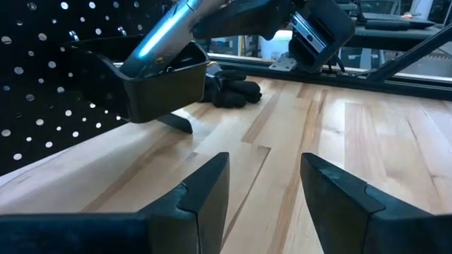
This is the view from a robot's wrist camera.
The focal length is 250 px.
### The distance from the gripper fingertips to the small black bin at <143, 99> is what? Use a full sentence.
The Euclidean distance from the gripper fingertips to the small black bin at <143, 99> is 13.5cm.

